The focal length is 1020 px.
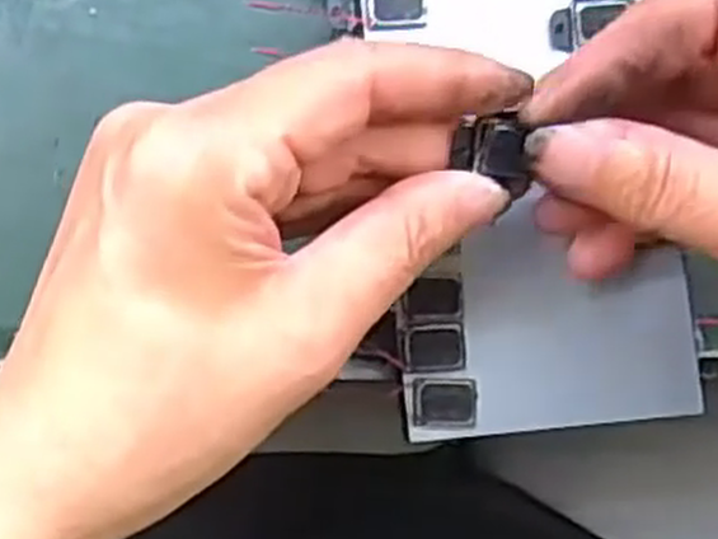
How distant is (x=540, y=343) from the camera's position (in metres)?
0.294

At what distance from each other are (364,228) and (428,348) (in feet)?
0.242

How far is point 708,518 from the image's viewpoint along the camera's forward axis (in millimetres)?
473

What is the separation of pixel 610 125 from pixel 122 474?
0.127m

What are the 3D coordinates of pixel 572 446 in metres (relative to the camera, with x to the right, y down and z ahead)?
(0.093, 0.078, 0.476)

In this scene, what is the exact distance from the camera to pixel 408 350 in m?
0.285

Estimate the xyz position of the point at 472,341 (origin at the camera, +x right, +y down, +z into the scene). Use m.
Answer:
(0.031, 0.019, 0.290)

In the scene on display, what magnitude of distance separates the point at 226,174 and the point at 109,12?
138 millimetres

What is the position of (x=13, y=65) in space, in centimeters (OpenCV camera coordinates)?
(-10.6, -6.3, 30.3)

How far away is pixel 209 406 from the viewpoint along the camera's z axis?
20.3 cm

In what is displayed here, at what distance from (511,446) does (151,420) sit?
30.5cm

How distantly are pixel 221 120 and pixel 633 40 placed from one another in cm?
8.9

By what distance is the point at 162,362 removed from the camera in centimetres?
19.7

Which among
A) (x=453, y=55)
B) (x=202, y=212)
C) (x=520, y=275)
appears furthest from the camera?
(x=520, y=275)

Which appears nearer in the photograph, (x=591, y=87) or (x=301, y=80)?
(x=301, y=80)

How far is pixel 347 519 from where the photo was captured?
1.362ft

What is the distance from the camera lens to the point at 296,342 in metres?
0.209

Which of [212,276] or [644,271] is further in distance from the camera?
[644,271]

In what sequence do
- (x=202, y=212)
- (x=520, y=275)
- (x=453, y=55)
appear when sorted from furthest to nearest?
(x=520, y=275) → (x=453, y=55) → (x=202, y=212)

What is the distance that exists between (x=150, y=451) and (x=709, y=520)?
0.339 meters

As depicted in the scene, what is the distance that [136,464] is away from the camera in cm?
20.1

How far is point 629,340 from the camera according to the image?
0.296 m

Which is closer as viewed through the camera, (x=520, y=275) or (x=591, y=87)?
(x=591, y=87)
